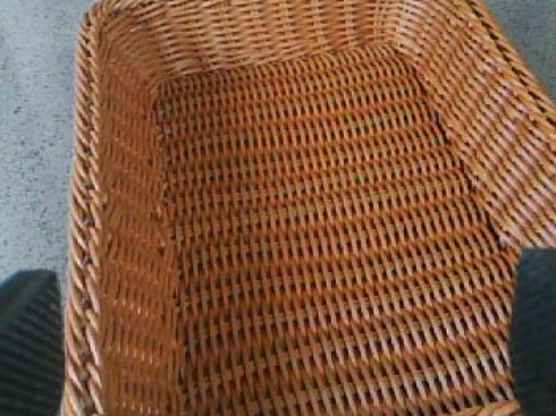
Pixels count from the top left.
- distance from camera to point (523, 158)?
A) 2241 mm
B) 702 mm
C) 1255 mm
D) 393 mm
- D) 393 mm
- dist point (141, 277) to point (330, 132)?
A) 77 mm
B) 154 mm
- B) 154 mm
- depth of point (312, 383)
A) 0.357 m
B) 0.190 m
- A) 0.357 m
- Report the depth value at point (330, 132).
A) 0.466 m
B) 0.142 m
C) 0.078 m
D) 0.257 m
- A) 0.466 m
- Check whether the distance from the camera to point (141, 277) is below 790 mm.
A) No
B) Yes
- B) Yes
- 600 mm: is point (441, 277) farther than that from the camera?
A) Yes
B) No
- B) No
